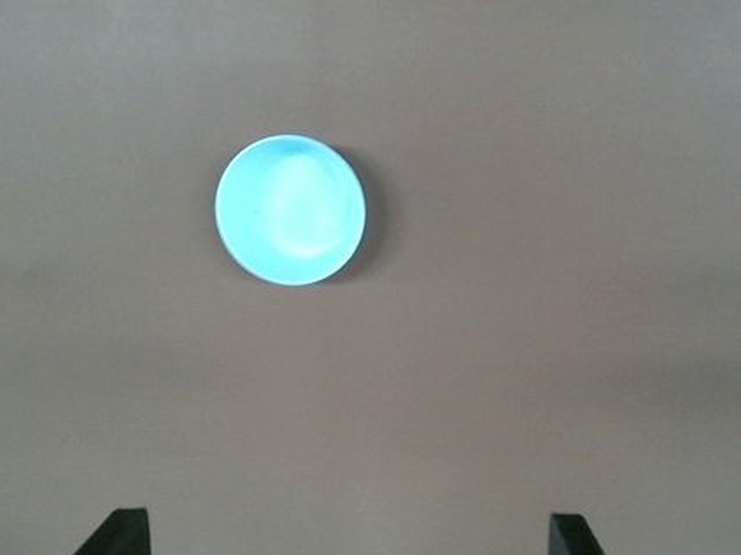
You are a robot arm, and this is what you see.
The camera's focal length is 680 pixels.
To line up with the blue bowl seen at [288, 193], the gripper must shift left.
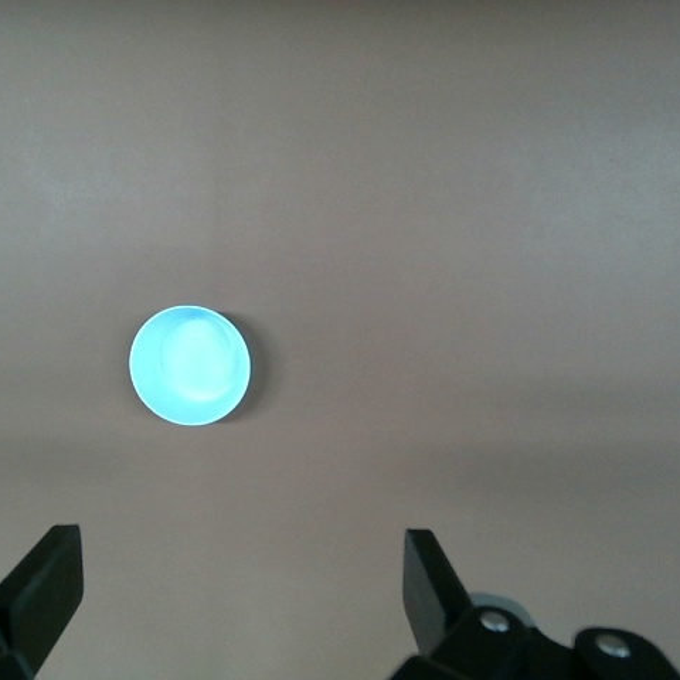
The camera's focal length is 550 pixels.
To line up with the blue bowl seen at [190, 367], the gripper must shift left.
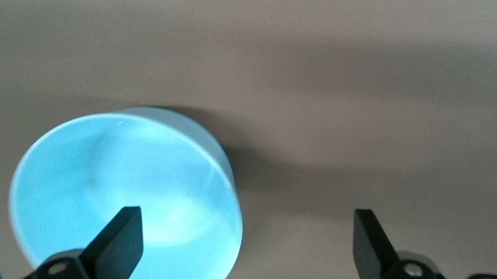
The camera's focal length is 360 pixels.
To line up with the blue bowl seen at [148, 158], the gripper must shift left.
